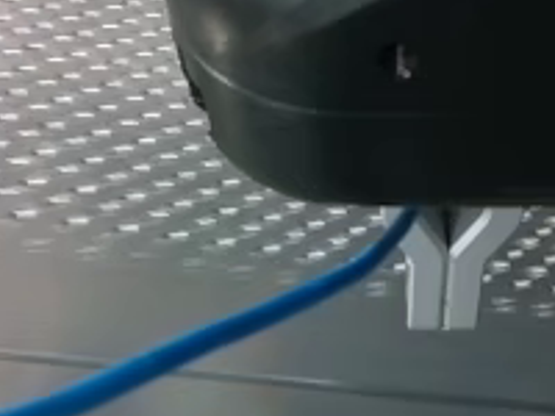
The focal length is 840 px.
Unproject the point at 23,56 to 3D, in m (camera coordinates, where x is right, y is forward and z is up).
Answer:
(-0.122, 0.438, 0.073)

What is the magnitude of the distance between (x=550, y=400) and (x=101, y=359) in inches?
6.99

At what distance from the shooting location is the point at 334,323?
13.46 inches

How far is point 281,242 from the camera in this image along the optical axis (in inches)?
14.65

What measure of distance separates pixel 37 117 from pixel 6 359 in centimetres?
13.8

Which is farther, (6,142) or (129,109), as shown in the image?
(129,109)

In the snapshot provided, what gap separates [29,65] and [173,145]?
8.3 centimetres

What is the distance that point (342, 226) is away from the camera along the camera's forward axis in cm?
38.8

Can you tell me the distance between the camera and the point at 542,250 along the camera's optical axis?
402 millimetres

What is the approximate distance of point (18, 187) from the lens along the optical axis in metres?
0.37

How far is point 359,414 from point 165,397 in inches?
2.79

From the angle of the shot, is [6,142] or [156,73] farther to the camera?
[156,73]

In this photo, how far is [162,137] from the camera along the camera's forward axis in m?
0.41

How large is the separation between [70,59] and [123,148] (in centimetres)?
7.2

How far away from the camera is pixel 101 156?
0.39 meters

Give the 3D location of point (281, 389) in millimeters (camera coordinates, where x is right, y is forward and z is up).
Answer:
(1, 312, -68)

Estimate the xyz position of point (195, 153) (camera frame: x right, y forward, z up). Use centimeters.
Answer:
(-3.8, 40.6, 2.5)

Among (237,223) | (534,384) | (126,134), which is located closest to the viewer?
(534,384)

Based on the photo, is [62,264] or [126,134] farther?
[126,134]

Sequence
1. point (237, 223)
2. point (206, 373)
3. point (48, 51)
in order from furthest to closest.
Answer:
point (48, 51)
point (237, 223)
point (206, 373)

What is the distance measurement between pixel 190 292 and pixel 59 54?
16.8 centimetres

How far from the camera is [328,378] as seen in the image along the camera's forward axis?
0.32m

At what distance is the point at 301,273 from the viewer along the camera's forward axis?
0.36 m
